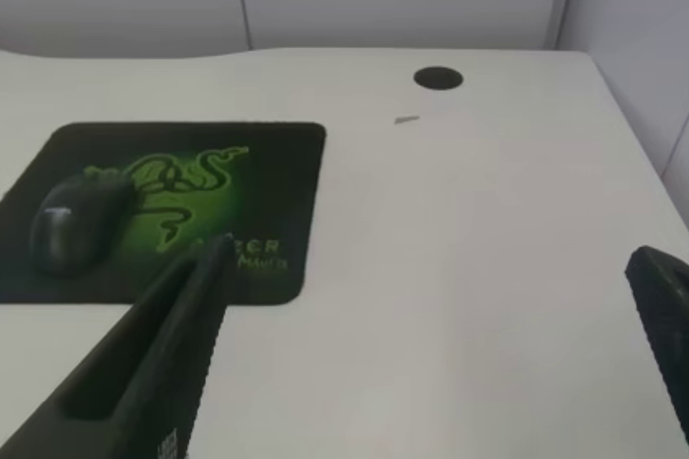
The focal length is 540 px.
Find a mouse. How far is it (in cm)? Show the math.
Position in the image: (87, 204)
Endpoints: (48, 274), (104, 177)
Apparent size = sqrt((104 - 48)**2 + (274 - 177)**2) = 112 px
Physical size ~ 9.3 cm
Depth = focal length * physical size / apparent size = 540 * 9.3 / 112 = 44.8 cm
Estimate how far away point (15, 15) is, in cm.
69.5
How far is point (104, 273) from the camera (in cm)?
40.9
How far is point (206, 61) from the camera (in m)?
0.659
